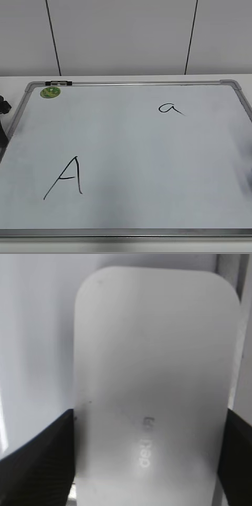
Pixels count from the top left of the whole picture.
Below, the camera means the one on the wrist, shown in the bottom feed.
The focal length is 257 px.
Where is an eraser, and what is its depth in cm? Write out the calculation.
Location: (155, 333)
Edge pixels: (75, 386), (229, 386)
Size in pixels = 229 - 75 = 154 px
Actual size ≈ 6.0 cm
Distance from the camera = focal length · actual size / size in pixels = 257 · 6.0 / 154 = 10.0 cm
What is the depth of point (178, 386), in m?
0.100
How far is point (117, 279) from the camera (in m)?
0.094
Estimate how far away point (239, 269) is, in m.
0.125
